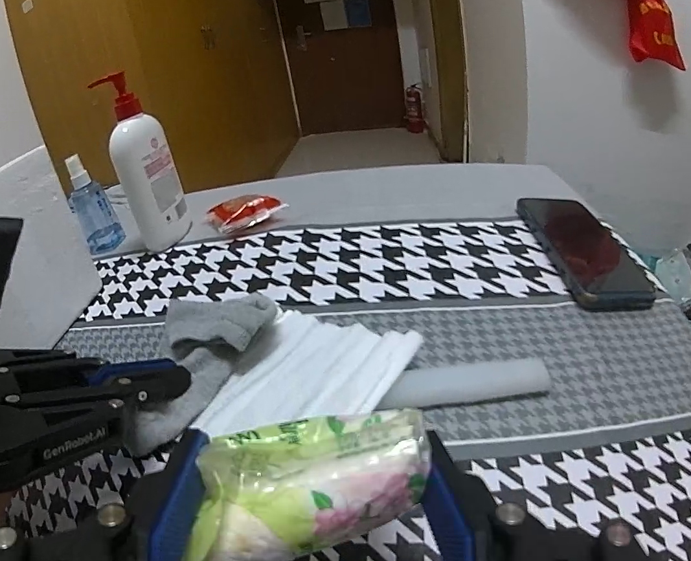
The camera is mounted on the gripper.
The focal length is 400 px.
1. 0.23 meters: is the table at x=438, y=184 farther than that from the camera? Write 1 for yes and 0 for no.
1
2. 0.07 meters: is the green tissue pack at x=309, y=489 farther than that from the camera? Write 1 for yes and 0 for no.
1
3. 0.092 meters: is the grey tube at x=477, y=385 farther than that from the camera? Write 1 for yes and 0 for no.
1
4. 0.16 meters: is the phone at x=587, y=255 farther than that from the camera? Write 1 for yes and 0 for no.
1
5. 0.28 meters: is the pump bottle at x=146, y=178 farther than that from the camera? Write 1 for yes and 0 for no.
1
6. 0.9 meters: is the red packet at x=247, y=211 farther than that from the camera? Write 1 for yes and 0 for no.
0
